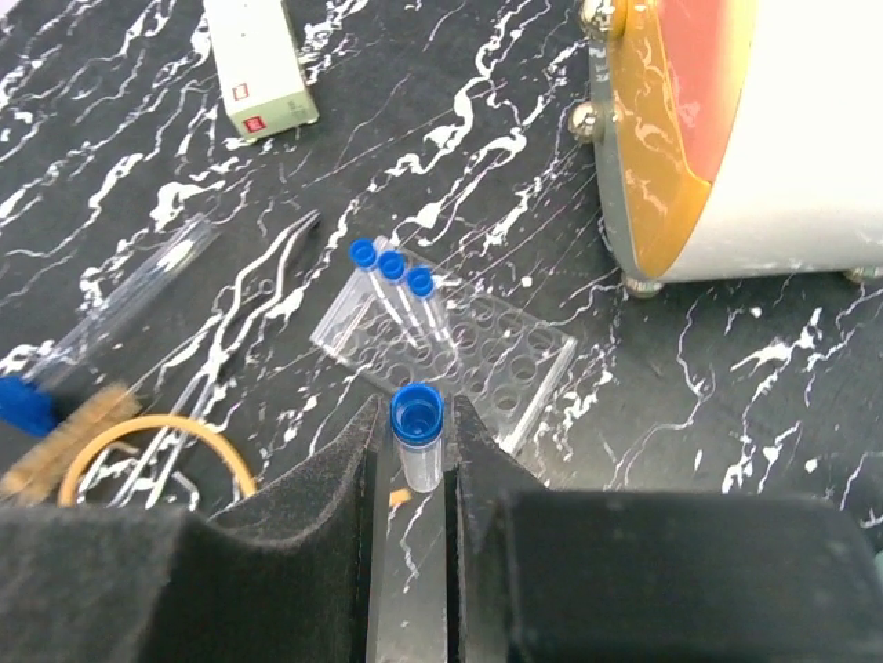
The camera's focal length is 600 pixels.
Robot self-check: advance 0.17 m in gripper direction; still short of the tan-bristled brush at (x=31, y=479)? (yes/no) no
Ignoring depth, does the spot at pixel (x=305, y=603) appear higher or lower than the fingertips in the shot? lower
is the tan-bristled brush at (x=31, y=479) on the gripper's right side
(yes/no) no
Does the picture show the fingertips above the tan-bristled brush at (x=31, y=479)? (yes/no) yes
